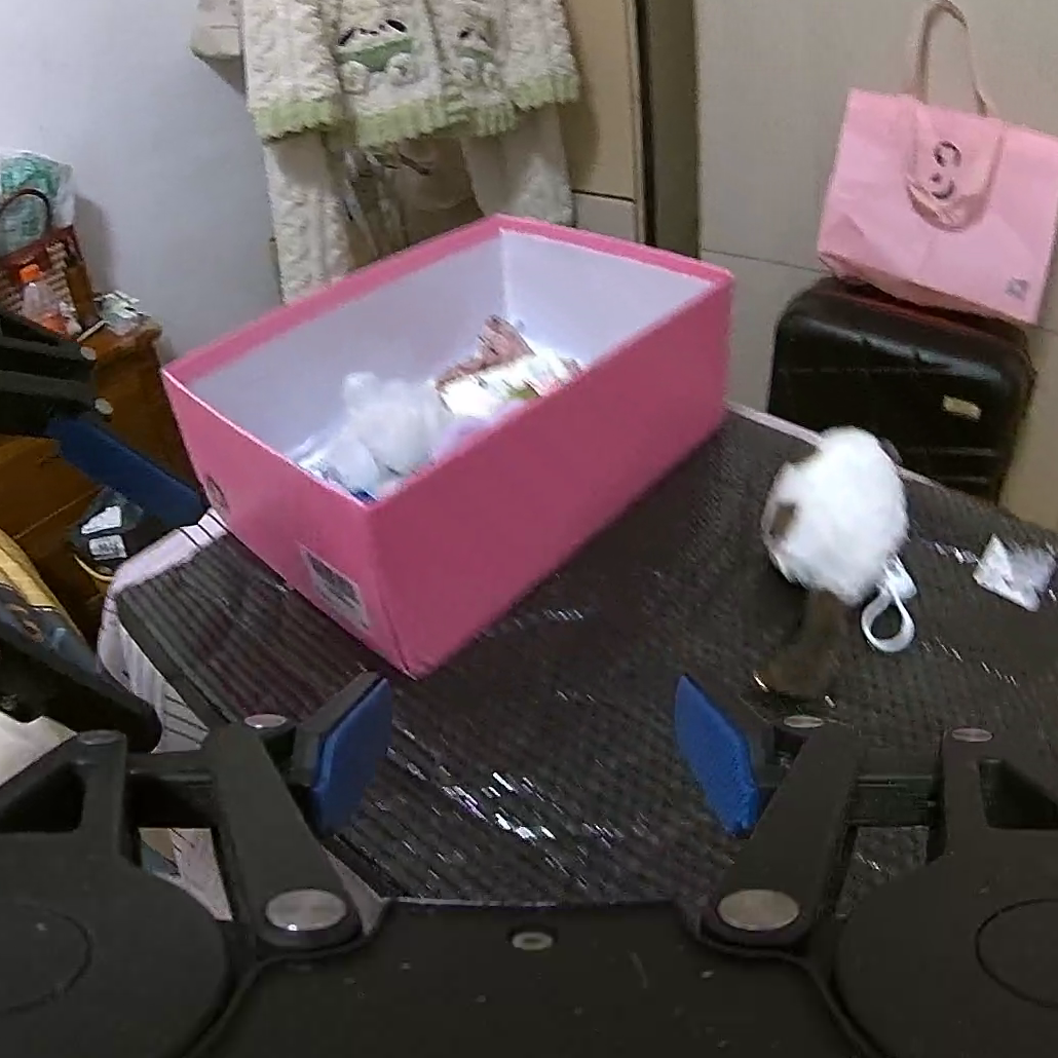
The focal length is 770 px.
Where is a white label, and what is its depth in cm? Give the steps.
Position in the image: (338, 591)
Edge pixels: (303, 547), (367, 628)
Apparent span = sqrt((367 - 303)^2 + (628 - 547)^2) = 103 px
Physical span: about 5.0 cm
Distance from the camera = focal length * physical span / apparent span = 770 * 5.0 / 103 = 37.4 cm
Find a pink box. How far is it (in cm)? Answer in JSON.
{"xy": [418, 567], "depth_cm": 32.7}
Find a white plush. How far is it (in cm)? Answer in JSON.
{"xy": [846, 497], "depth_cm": 34.9}
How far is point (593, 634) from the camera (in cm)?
37.7
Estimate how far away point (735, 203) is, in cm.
110.8
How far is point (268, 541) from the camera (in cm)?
40.0
